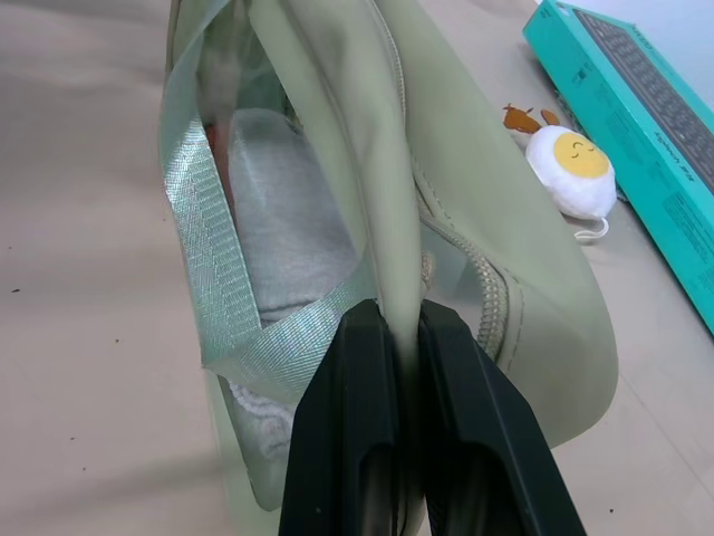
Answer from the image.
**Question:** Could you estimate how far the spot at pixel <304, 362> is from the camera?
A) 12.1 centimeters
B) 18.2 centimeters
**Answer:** A

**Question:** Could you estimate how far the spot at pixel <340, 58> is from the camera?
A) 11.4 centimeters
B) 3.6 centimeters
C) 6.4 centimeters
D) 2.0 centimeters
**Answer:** A

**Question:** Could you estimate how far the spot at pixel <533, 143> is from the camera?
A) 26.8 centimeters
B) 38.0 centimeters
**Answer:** B

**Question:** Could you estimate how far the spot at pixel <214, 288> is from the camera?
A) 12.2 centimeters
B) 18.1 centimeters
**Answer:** B

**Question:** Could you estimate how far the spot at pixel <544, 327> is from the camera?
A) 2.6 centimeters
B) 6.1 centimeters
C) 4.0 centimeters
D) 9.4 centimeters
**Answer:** D

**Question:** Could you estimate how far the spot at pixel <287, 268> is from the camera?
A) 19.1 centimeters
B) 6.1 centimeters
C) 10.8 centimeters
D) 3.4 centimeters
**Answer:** A

